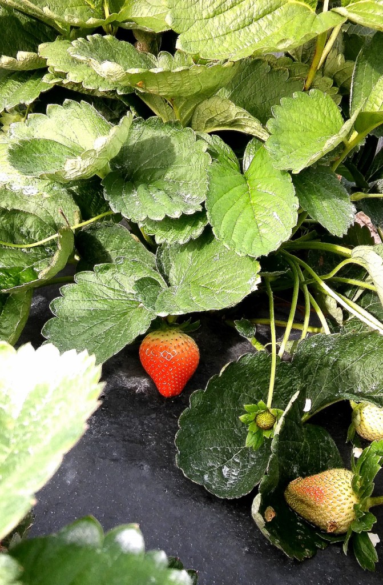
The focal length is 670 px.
Question: Estimate the camera's range to the strawberry leaf near <283, 470>. Answer in centimetres.
Answer: ~33.9 cm

Question: What's the grasp width for the unripe green strawberry near <325, 500>? Answer in centimetres.
Answer: ~2.9 cm

Question: Check the length of the strawberry leaf near <283, 470>. Answer in centimetres.
Answer: ~8.0 cm

Question: Looking at this photo, what's the depth of the green leaf near <151, 68>? Answer in centimetres.
Answer: ~34.0 cm

